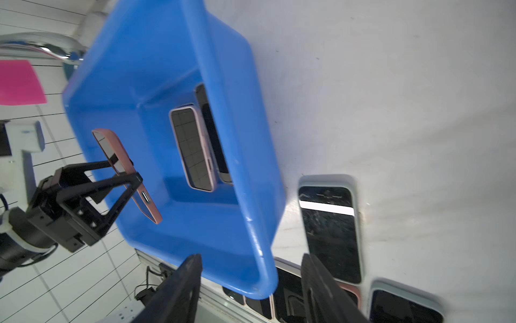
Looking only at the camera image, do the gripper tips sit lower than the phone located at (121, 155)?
yes
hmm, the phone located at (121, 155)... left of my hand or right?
left
